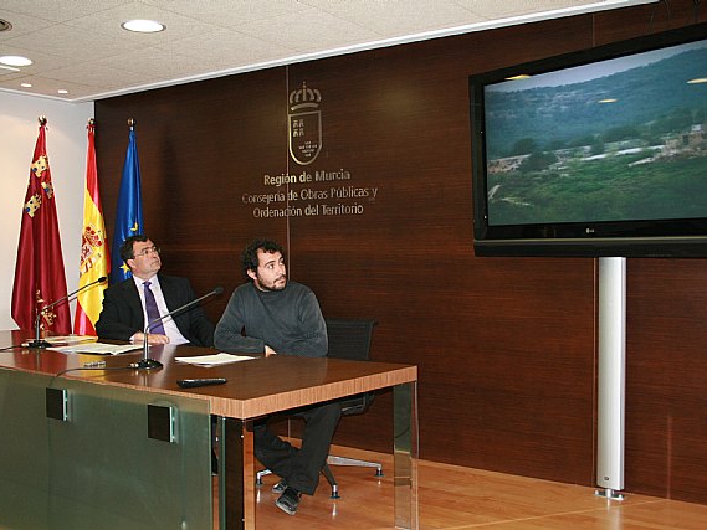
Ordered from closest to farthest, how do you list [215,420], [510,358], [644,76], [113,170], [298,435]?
1. [215,420]
2. [644,76]
3. [510,358]
4. [298,435]
5. [113,170]

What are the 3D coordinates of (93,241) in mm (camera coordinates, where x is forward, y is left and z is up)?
(6135, 1977, 180)

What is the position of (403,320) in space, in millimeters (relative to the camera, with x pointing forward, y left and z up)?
(4875, -303, -340)

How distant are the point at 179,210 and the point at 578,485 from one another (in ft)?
11.3

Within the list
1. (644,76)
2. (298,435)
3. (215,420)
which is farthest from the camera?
(298,435)

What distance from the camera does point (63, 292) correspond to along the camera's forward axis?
6076 mm

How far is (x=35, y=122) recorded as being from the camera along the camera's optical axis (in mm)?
6220

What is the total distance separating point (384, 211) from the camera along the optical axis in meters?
4.94

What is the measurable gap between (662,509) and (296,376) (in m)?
1.98

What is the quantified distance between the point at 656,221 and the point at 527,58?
51.0 inches

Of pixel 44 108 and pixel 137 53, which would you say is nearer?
pixel 137 53

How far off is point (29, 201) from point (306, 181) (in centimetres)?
217

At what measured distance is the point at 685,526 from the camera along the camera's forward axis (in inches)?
142

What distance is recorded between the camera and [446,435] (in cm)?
473

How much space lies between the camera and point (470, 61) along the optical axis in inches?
180

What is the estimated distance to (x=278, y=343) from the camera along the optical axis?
4190mm

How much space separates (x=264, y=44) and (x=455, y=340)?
206 cm

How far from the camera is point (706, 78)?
3.35 metres

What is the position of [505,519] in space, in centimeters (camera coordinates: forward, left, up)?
(377, -71, -120)

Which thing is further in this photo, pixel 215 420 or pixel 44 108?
pixel 44 108

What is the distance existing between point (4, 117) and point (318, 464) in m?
3.86

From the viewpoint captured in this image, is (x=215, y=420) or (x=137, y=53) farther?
(x=137, y=53)

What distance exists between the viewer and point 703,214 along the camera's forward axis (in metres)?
3.40
